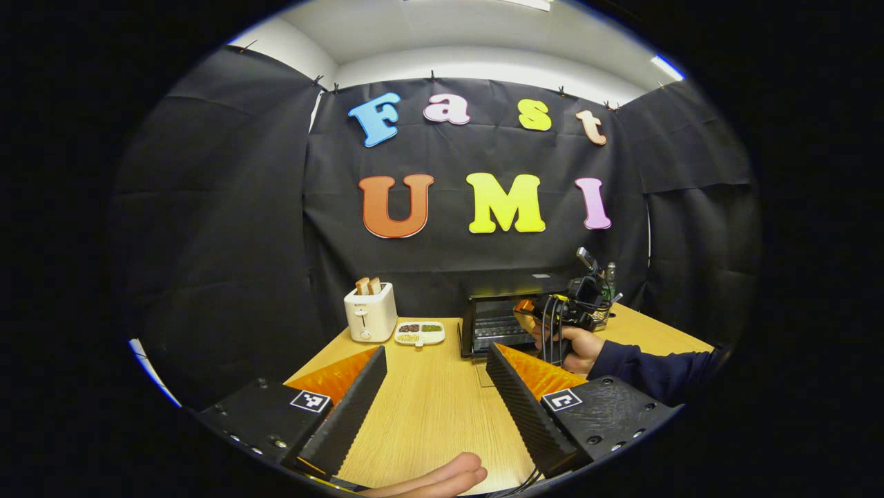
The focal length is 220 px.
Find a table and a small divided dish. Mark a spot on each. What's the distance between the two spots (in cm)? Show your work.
Table: pixel (428, 401), depth ≈ 32.6 cm
Small divided dish: pixel (420, 333), depth ≈ 60.8 cm
Gap across the image ≈ 6.1 cm
Depth gap = 60.8 - 32.6 = 28.2 cm
Distance = sqrt(gap across the image^2 + depth gap^2) = sqrt(6.1^2 + 28.2^2) = 28.9 cm
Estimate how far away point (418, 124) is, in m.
0.820
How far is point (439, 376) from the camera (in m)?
0.410
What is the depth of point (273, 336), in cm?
57.4
